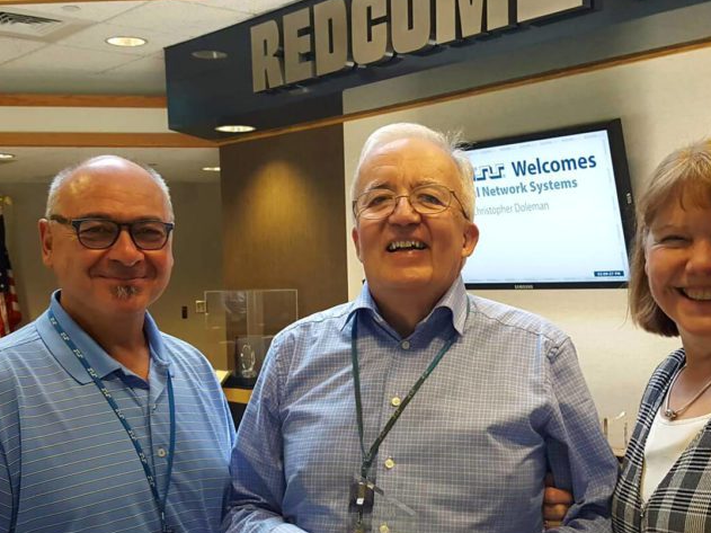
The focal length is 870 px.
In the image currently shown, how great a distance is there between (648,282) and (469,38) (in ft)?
8.72

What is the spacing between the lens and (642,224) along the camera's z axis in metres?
1.43

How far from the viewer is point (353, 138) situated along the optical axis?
5557mm

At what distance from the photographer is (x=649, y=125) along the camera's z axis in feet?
13.5

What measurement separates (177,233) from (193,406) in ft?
29.0

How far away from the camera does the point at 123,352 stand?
5.80 feet

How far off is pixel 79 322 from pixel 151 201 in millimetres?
279

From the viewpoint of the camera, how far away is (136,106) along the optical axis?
682 centimetres

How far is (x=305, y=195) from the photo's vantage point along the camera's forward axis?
5.95 metres

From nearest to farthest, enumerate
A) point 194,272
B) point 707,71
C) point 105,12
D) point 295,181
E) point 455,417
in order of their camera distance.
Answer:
point 455,417 → point 707,71 → point 105,12 → point 295,181 → point 194,272

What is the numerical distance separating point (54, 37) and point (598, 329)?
11.9 ft

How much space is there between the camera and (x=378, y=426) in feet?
5.09

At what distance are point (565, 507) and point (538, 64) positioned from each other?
119 inches

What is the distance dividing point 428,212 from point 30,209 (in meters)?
9.60

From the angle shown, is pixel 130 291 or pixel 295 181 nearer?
pixel 130 291

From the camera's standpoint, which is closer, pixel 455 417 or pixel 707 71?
pixel 455 417

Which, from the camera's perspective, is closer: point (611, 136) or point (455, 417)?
point (455, 417)

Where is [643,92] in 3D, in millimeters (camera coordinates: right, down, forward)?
(1383, -832, 4132)

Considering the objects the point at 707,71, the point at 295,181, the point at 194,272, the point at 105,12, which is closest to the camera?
the point at 707,71

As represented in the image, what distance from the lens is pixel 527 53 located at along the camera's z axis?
390 cm

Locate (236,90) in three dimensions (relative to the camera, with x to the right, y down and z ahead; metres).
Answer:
(-0.73, -1.08, 5.37)

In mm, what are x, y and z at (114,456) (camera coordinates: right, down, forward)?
(-441, 348, 1600)

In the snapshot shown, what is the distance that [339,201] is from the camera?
225 inches
